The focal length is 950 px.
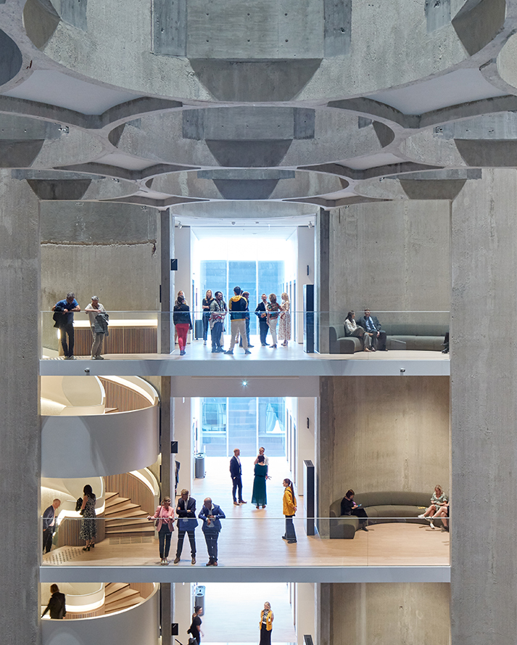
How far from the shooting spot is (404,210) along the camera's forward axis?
77.0 ft

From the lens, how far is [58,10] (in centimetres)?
862

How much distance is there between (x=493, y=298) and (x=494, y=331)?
56cm

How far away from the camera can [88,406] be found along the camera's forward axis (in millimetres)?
22833

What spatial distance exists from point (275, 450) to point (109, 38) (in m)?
45.0

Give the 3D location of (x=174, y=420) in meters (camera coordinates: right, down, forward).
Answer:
(-2.29, 2.67, 25.58)

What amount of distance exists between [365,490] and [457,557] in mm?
6320

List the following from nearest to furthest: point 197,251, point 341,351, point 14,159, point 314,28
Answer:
1. point 314,28
2. point 14,159
3. point 341,351
4. point 197,251

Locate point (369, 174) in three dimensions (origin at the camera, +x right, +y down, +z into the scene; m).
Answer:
(1.80, -2.39, 15.54)

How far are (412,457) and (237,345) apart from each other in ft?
17.8

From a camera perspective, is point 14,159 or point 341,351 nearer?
point 14,159

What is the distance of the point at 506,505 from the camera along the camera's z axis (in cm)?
1617

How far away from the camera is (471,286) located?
1677 centimetres

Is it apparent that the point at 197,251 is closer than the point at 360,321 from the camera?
No

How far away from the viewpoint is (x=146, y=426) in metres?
20.1

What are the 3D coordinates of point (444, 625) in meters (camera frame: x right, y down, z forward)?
(4.43, 7.24, 22.36)

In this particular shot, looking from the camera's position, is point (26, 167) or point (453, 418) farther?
point (453, 418)

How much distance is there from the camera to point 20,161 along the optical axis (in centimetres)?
1339

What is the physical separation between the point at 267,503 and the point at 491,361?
424 inches

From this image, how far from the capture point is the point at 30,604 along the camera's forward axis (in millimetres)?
16804

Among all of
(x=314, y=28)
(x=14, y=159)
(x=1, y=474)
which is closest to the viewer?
(x=314, y=28)

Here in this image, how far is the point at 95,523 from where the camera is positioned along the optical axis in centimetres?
1860

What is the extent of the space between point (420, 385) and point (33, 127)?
13214 mm
